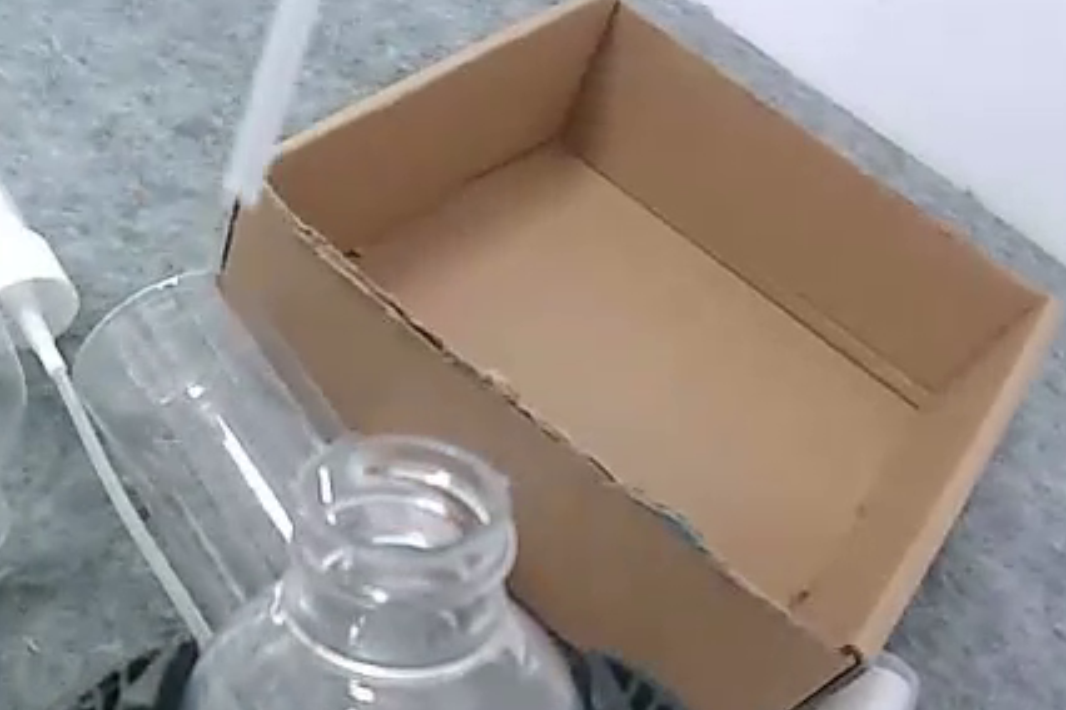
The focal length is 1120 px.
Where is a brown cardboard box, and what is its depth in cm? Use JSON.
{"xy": [669, 321], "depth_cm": 33.5}
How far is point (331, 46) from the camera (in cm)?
36.5
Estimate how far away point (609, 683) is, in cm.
12.1
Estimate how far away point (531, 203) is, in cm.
35.0
